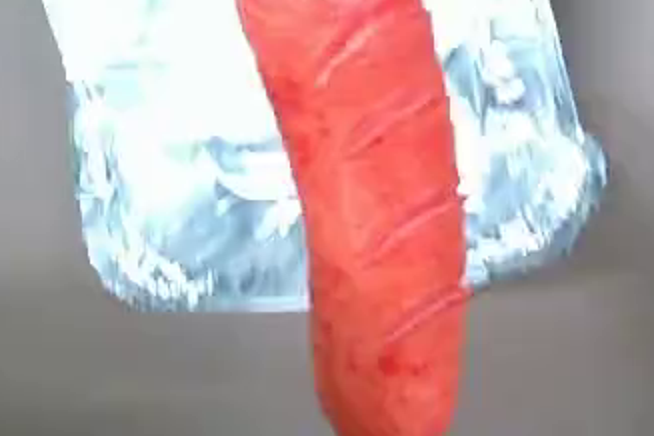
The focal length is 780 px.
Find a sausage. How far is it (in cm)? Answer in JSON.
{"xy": [365, 167], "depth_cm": 11.2}
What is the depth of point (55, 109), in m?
0.290
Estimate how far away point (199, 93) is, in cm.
25.4
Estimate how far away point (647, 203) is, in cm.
25.9
